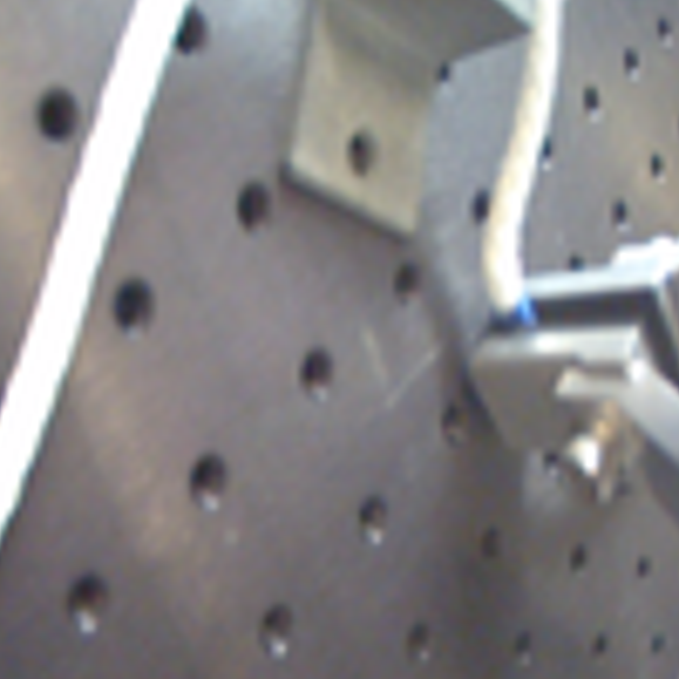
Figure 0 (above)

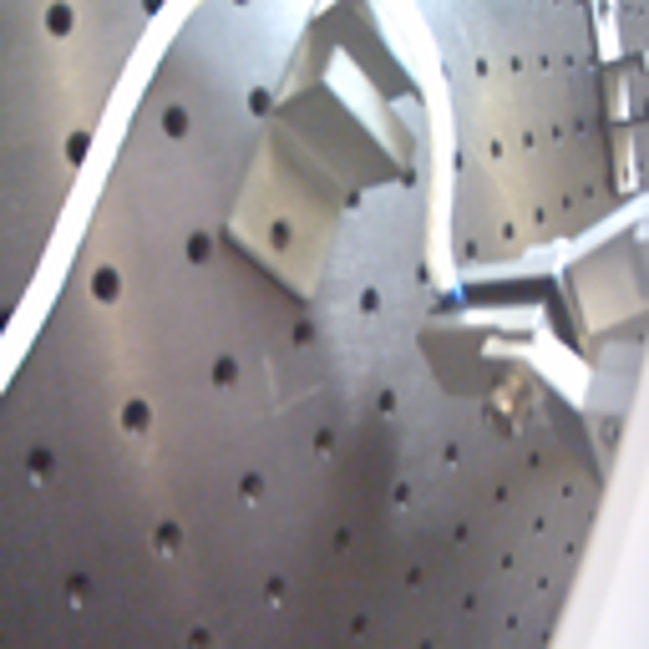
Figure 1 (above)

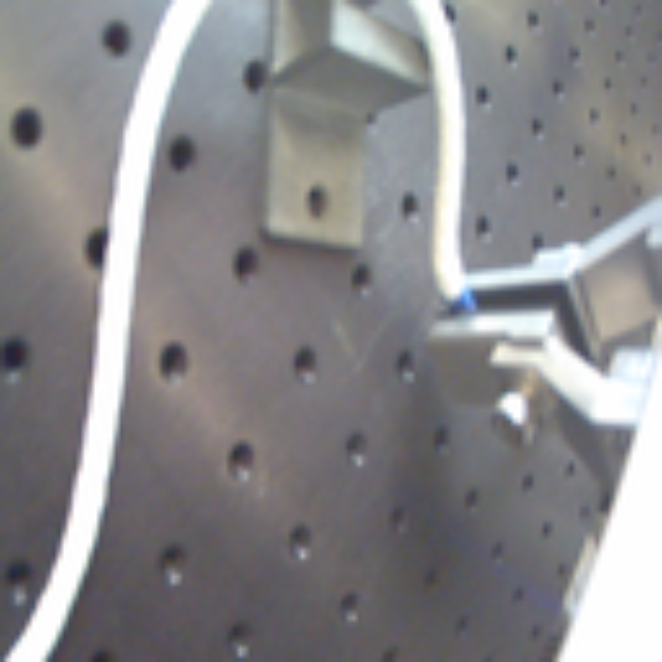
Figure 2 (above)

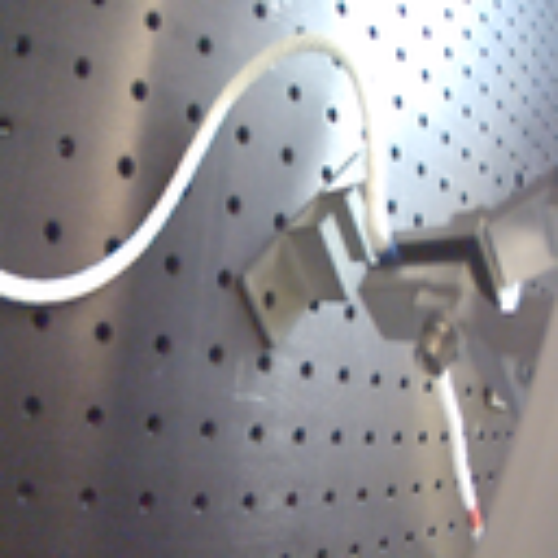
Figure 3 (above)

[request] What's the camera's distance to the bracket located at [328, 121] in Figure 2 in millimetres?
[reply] 135
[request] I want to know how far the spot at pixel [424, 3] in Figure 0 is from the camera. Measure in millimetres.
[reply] 119
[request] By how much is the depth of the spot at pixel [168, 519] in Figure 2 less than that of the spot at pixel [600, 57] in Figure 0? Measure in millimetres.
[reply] 62
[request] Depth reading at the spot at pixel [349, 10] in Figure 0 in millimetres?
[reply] 125
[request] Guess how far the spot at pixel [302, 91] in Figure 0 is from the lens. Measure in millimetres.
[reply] 120
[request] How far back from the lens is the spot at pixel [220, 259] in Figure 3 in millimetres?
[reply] 193
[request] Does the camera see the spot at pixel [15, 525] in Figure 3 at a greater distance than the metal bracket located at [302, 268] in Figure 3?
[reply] No
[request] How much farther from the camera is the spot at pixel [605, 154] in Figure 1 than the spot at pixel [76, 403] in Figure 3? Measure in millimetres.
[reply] 98
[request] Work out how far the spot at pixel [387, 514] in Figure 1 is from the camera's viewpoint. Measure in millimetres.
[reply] 166
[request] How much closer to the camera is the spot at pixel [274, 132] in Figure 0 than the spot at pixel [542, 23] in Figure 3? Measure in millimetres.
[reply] 288
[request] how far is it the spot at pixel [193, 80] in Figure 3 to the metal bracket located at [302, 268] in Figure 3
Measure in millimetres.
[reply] 80
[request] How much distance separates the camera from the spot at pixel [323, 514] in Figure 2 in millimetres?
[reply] 141
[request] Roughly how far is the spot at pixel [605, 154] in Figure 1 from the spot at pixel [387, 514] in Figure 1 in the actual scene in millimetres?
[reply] 195
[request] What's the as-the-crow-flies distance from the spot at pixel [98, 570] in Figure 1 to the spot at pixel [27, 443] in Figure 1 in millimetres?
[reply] 29
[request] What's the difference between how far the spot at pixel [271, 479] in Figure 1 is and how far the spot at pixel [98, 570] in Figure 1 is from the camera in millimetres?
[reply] 27
